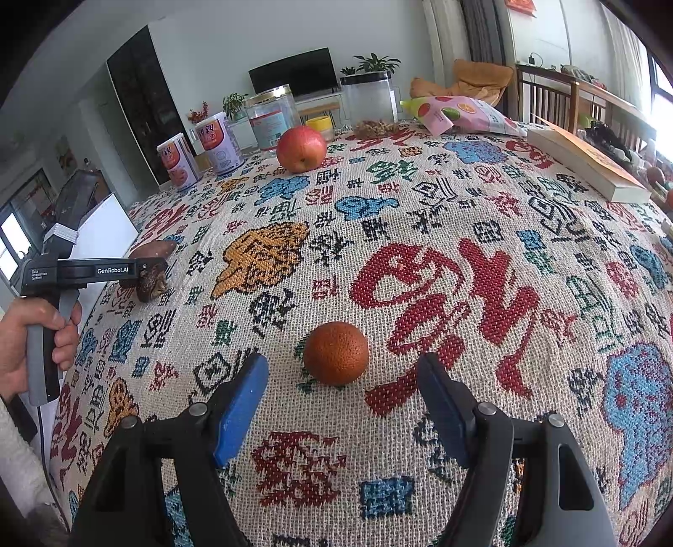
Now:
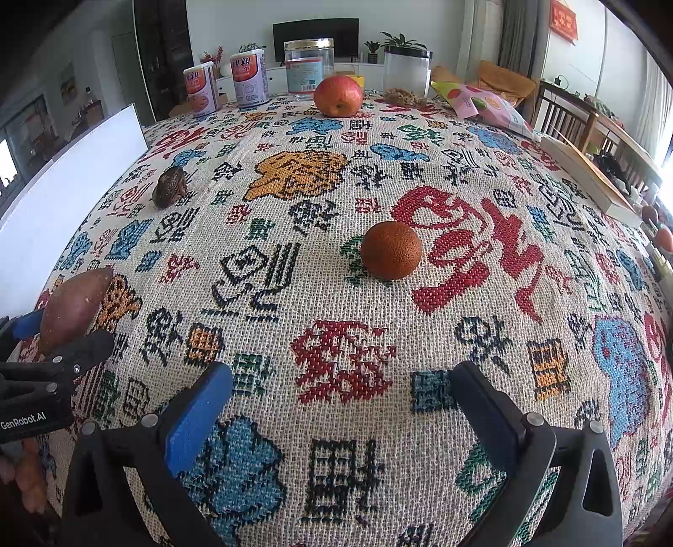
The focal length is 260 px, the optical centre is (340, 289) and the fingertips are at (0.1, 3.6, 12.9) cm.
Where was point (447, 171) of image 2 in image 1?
[415, 218]
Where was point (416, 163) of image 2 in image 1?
[379, 217]
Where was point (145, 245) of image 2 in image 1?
[137, 349]
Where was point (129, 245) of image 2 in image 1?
[125, 348]
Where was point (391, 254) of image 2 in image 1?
[327, 366]
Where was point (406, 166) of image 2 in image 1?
[368, 225]
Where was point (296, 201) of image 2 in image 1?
[256, 295]
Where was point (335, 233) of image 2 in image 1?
[290, 331]
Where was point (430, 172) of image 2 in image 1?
[396, 224]
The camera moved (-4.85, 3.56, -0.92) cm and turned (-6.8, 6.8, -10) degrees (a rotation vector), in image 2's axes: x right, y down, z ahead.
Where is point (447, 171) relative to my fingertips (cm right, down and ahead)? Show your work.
Match in image 1: (415, 218)
Lens distortion: too large to triangulate
Depth ≈ 19.9 cm
Right of the camera ≈ 9.5 cm
Down from the camera ≈ -10.5 cm
From the fingertips = (right, down, depth) - fingertips = (9.5, -10.5, 19.9) - (0.1, 3.6, 12.9) = (9.4, -14.1, 7.0) cm
Between the fingers? no
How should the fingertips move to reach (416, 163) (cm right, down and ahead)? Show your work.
Match in image 1: (379, 217)
Lens distortion: too large to triangulate
Depth ≈ 20.4 cm
Right of the camera ≈ 6.7 cm
Down from the camera ≈ -11.2 cm
From the fingertips = (right, down, depth) - fingertips = (6.7, -11.2, 20.4) - (0.1, 3.6, 12.9) = (6.6, -14.8, 7.5) cm
Between the fingers? no
